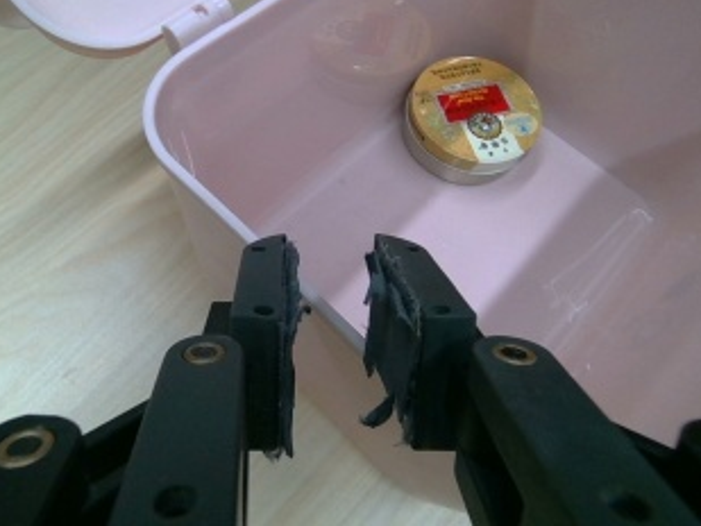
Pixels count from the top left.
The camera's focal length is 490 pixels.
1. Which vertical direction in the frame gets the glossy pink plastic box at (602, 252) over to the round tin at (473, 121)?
Up.
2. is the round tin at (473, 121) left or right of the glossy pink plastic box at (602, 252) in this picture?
Left.
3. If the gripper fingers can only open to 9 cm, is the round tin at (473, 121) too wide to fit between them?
No.
